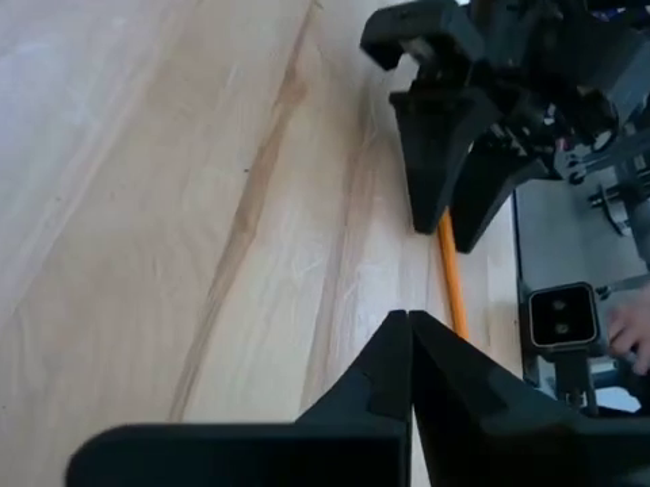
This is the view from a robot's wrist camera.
(1) Tell me how far into the scene pixel (69, 361) sits, measured from the camera. Give it in inches. Write numbers in words.
Solution: five inches
(2) Tell me how far into the scene pixel (230, 302) sits, measured from the camera. Give it in inches. Write numbers in words.
Solution: six inches
(3) Tell me how far into the scene pixel (392, 248) sits, measured from the camera. Give it in inches. Write numbers in words.
Solution: nine inches
(4) Tell me how far into the scene pixel (549, 50) sits, measured from the camera. Give it in inches. Write numbers in words.
Solution: nine inches
(5) Tell me how far into the scene pixel (69, 209) sits, measured from the camera. Give it in inches. Write numbers in words.
Solution: five inches
(6) Tell me how far into the scene pixel (133, 39) sits, measured from the camera. Give it in inches. Write numbers in words.
Solution: six inches
(7) please estimate depth for pixel (279, 181)
Give it in inches. Write numbers in words.
Solution: seven inches
(8) From pixel (230, 302), how far is pixel (549, 50) in inches? Write numbers in words.
Solution: eight inches
